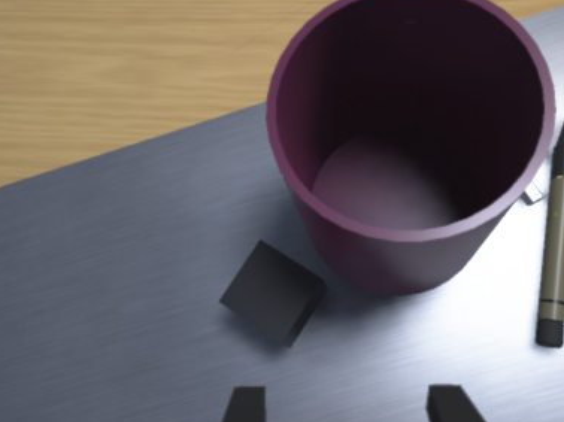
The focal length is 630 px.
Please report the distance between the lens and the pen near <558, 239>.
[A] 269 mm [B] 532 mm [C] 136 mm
A

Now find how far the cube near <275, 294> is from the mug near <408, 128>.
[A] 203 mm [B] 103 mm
B

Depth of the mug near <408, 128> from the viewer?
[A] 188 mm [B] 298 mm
B

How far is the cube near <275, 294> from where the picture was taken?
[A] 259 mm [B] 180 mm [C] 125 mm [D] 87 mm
A

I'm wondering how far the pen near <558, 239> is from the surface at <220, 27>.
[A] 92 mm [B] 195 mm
B

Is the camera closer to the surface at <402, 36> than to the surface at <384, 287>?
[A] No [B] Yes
B

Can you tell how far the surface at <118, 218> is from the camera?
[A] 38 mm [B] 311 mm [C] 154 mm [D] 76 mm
B

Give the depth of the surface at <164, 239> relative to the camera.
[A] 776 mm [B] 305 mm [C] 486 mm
B

